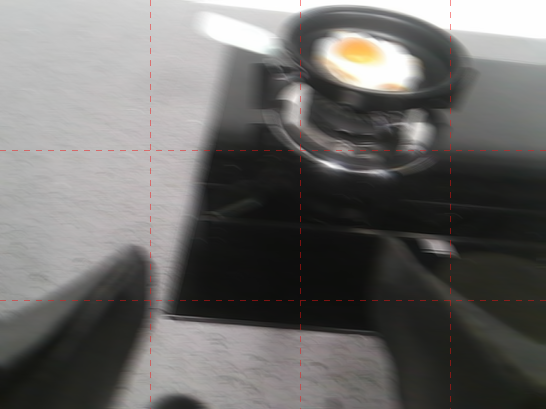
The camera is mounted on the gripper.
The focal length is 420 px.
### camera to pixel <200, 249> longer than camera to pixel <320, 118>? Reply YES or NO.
NO.

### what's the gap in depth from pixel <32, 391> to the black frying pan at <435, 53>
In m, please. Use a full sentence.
From the viewpoint, the black frying pan at <435, 53> is farther than pixel <32, 391> by approximately 0.344 m.

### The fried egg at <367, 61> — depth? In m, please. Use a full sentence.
In this image, the depth of the fried egg at <367, 61> is roughly 0.385 m.

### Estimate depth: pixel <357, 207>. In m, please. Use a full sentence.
The distance between the lens and pixel <357, 207> is 0.355 m.

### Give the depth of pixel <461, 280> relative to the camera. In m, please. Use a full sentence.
The distance from the camera to pixel <461, 280> is 0.298 m.

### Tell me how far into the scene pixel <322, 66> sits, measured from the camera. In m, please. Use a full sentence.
From the lens, pixel <322, 66> is about 0.392 m away.

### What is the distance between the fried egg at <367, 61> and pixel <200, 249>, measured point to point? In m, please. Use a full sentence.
The segment joining the fried egg at <367, 61> and pixel <200, 249> has a length of 0.225 m.

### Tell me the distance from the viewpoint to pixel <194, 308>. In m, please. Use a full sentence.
The photo places pixel <194, 308> at a depth of 0.278 m.

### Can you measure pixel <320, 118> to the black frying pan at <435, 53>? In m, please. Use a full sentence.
The vector from pixel <320, 118> to the black frying pan at <435, 53> has a length of 0.129 m.

